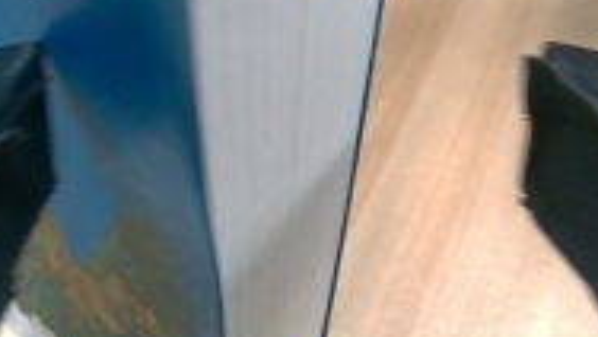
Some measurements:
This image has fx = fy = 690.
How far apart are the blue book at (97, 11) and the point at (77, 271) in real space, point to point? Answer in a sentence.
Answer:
A string stretched from the blue book at (97, 11) to the point at (77, 271) would measure 6.8 centimetres.
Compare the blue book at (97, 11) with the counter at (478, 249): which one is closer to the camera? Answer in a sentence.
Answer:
Of the counter at (478, 249) and the blue book at (97, 11), the one nearer the lens is the blue book.
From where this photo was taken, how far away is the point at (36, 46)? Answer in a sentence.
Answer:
Relative to the camera, the point at (36, 46) sits at a depth of 9.1 centimetres.
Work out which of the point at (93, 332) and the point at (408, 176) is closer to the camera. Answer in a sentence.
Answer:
Comparing how far the point at (93, 332) and the point at (408, 176) are from the camera, the nearer is the point at (93, 332).
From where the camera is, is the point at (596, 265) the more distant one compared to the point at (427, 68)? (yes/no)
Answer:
no
